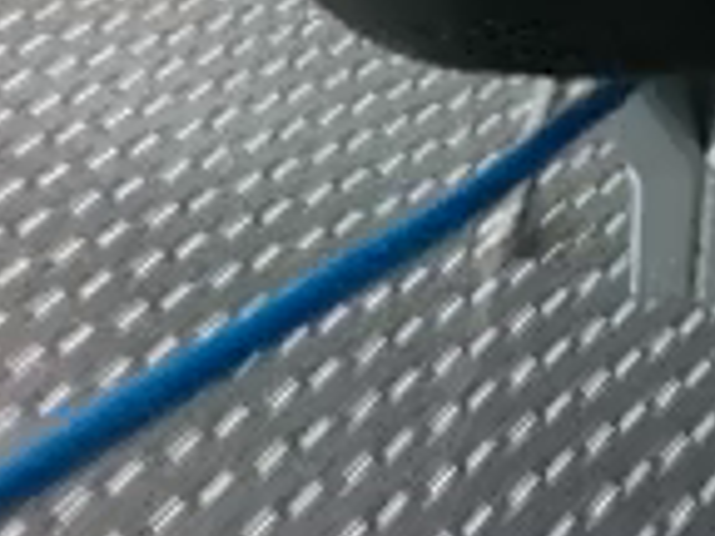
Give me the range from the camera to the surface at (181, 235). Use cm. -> ~41.5 centimetres.
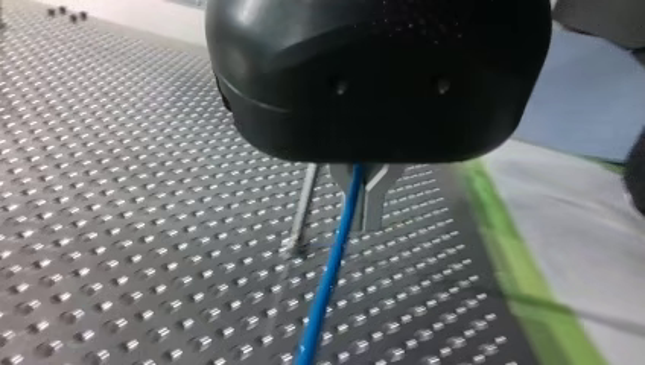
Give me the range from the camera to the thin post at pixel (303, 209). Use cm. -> ~29.6 centimetres.
